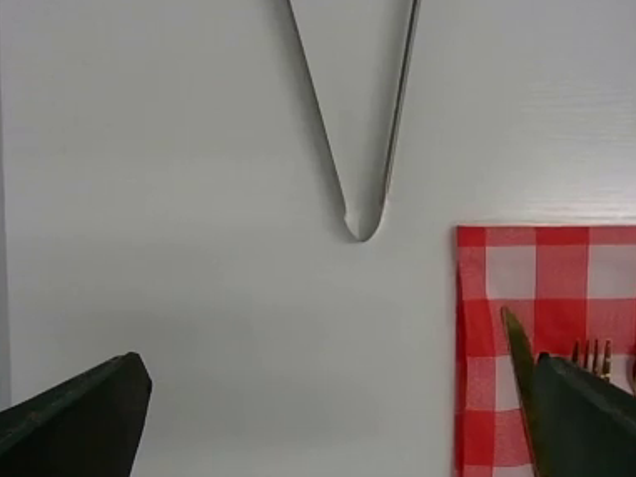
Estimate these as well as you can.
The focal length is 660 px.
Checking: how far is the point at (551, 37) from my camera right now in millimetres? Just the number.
375
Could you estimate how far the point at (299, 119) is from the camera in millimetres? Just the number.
395
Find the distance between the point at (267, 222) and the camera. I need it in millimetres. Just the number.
396
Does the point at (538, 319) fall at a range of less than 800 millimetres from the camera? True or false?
True.
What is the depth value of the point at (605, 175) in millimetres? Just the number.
367
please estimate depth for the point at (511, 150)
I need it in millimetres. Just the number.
375
